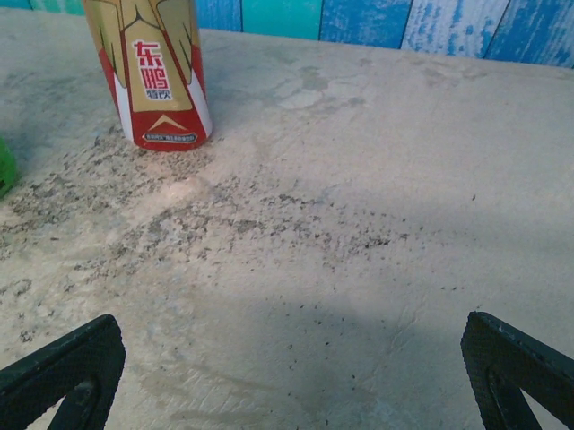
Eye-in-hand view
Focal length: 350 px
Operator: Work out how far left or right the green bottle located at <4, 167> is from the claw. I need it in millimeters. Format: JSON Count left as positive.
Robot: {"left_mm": 192}
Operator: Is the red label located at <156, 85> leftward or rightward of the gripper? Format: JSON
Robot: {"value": "left"}
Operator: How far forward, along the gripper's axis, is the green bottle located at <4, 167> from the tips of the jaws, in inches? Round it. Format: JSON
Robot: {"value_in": 6}
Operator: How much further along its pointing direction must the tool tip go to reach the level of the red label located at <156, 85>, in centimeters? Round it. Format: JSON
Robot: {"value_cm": 17}
